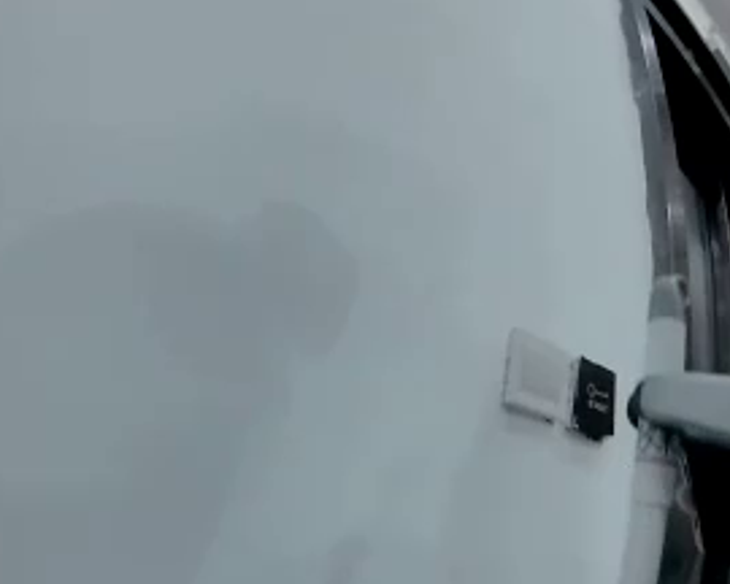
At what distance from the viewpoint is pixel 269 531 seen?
248mm

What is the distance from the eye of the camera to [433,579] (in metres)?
0.281

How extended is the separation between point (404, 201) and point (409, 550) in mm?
309

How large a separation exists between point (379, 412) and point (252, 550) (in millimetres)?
141

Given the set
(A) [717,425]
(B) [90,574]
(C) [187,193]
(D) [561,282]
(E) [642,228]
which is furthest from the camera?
(E) [642,228]

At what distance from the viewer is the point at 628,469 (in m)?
0.438

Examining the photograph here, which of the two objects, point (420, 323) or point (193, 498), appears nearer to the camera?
point (193, 498)

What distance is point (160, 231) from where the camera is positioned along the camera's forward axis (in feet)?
0.941

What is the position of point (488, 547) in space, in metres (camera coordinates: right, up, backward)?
(0.110, -0.233, -0.313)

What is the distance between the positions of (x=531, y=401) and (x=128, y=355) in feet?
1.169

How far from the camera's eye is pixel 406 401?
0.327 meters

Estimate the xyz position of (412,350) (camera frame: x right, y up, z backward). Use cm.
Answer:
(4.0, -4.8, -34.5)

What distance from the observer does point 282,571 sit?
24.1 cm

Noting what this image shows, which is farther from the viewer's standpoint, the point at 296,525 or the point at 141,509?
the point at 296,525

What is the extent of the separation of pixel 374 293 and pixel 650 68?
35.18 inches

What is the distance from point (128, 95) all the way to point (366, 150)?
199 millimetres

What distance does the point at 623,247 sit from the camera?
560 millimetres

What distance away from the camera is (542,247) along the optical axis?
464 mm

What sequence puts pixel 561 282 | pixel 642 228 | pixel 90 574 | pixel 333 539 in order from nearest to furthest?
1. pixel 90 574
2. pixel 333 539
3. pixel 561 282
4. pixel 642 228

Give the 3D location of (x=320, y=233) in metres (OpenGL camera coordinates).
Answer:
(-0.036, 0.047, -0.340)

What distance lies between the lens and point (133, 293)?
0.874 ft

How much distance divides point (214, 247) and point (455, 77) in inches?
13.98

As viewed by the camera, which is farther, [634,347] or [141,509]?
[634,347]
